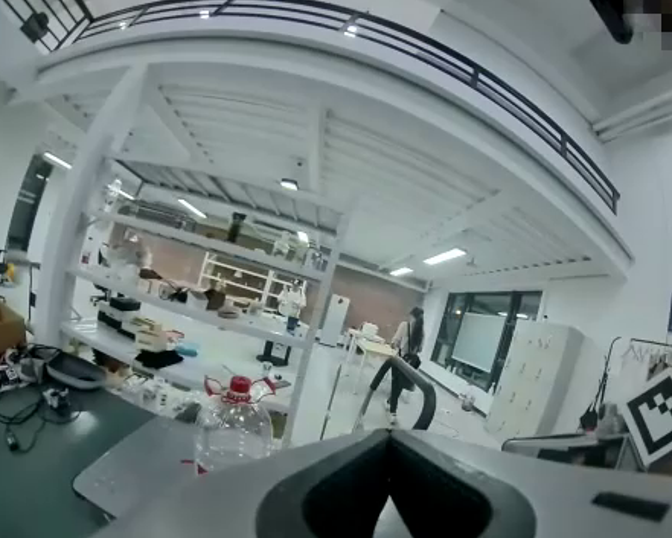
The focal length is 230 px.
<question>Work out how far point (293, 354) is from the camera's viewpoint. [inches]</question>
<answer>Approximately 169.1 inches.</answer>
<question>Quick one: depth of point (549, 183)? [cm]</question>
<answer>144.5 centimeters, roughly.</answer>
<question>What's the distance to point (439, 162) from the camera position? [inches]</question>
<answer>Roughly 82.8 inches.</answer>
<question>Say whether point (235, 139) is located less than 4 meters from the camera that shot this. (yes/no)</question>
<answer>yes</answer>
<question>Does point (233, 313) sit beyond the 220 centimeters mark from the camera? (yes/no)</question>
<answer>no</answer>
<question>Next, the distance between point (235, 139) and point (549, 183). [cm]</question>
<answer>I'd say 348.6 centimeters.</answer>
